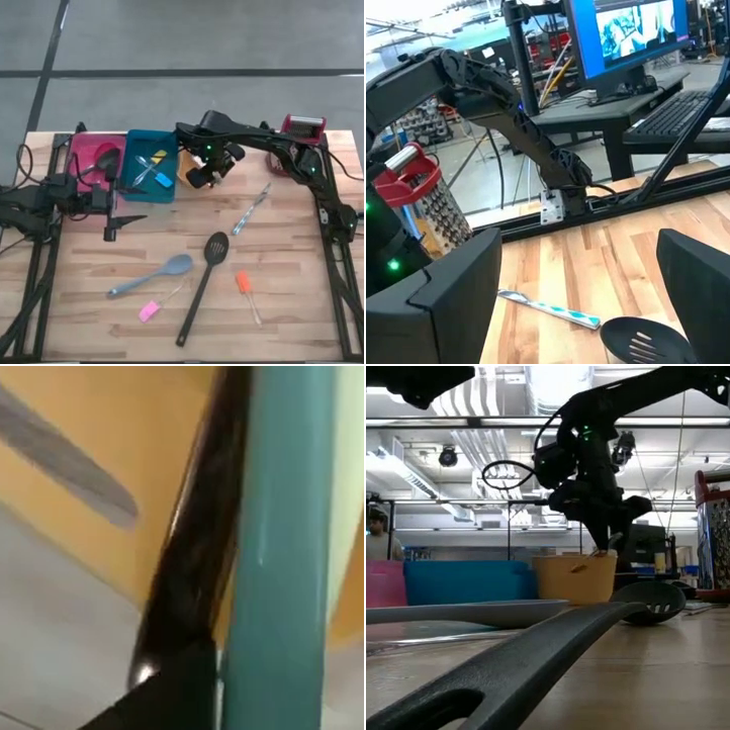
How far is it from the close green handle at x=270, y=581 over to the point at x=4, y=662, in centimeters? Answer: 17
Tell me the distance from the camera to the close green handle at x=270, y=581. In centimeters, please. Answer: 9
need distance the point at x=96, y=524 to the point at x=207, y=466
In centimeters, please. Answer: 3
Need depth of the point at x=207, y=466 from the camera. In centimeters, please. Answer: 9
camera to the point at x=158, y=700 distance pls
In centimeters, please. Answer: 8
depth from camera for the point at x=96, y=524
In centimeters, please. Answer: 10
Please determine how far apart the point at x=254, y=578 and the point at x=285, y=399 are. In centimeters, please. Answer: 3
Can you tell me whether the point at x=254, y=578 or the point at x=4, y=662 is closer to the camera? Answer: point at x=254, y=578
